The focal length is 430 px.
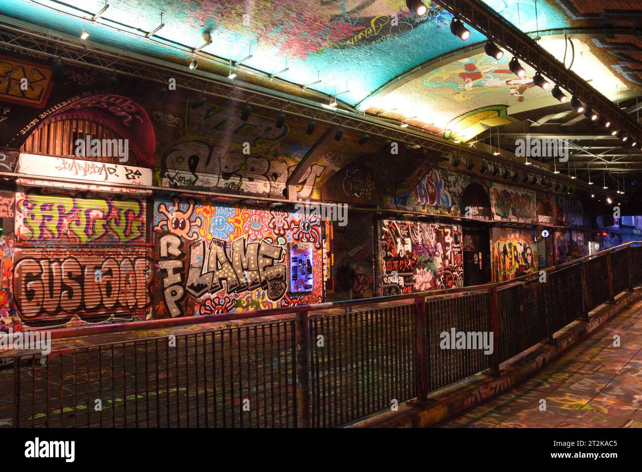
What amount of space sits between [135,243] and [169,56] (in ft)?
14.7

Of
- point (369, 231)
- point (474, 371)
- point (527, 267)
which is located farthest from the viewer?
point (527, 267)

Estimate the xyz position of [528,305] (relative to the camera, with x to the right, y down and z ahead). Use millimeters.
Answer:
(3127, 1045, 6441)

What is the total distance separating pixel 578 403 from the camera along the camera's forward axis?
15.6 ft

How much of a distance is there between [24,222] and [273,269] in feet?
21.9

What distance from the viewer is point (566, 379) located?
224 inches

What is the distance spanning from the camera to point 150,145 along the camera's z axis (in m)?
10.7

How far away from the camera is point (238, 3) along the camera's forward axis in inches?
330

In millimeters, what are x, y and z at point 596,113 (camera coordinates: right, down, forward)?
(8025, -3556, 12445)

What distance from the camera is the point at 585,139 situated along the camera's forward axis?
792 inches

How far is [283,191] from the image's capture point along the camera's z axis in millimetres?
13977

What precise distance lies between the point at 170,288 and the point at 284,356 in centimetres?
839

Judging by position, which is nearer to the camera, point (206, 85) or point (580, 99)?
point (206, 85)

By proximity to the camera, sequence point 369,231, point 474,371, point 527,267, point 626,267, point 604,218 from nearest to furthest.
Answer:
point 474,371
point 626,267
point 369,231
point 527,267
point 604,218

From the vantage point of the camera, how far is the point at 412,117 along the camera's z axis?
48.8 ft

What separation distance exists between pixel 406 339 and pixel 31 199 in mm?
8455

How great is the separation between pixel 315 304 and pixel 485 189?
788 inches

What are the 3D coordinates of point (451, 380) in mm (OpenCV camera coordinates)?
(1485, 1649, 4883)

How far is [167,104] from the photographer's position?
33.4ft

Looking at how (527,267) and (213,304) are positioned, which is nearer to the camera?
(213,304)

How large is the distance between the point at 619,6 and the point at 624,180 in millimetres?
29803

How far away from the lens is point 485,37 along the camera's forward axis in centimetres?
1009

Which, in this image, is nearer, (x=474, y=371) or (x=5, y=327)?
(x=474, y=371)
